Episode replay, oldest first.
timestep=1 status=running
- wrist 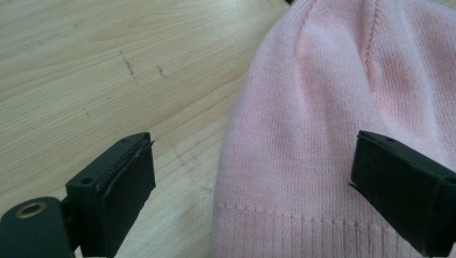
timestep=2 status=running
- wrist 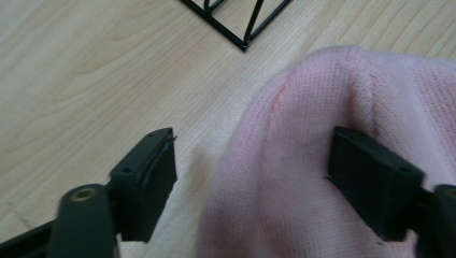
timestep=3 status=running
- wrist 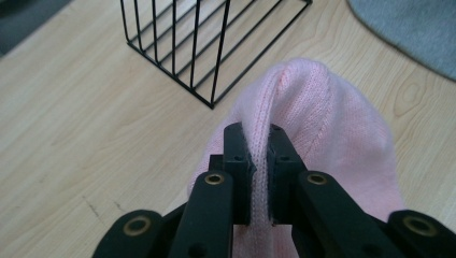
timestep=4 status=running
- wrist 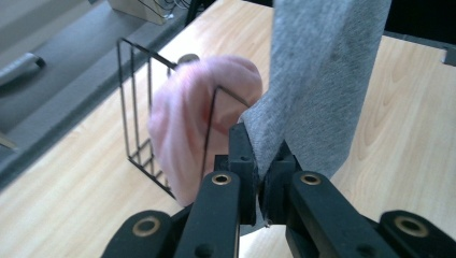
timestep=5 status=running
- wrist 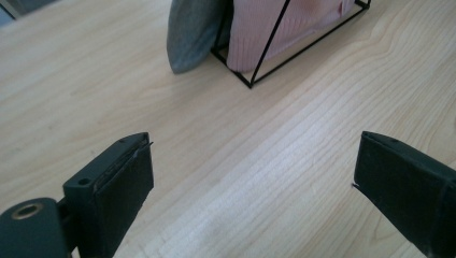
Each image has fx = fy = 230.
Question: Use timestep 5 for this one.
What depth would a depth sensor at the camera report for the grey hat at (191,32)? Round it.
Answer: 22 centimetres

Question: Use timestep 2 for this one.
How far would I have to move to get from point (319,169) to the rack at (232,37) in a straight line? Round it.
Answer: 9 centimetres

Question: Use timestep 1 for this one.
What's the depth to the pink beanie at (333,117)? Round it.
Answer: 14 centimetres

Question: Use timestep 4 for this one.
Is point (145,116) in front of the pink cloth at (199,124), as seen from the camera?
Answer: No

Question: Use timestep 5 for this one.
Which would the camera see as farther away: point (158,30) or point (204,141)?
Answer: Point (158,30)

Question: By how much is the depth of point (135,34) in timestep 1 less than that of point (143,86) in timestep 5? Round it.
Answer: 4 centimetres

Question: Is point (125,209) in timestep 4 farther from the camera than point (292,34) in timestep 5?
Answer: Yes

